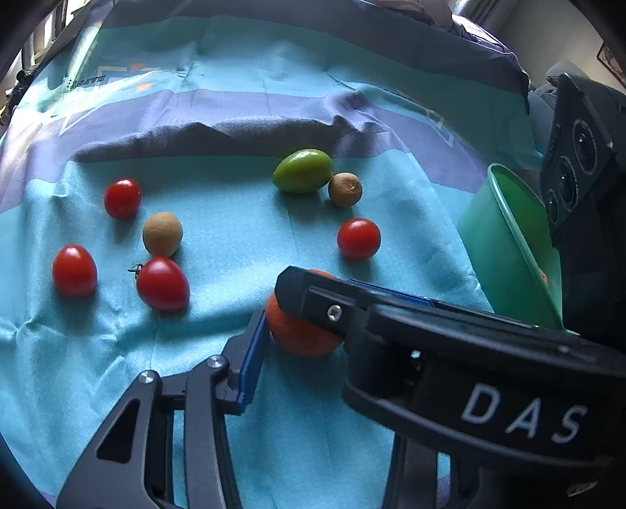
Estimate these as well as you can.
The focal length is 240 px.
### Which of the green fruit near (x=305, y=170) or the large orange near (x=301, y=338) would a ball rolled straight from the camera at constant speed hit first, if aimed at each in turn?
the large orange

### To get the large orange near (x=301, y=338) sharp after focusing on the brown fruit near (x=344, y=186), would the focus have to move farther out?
no

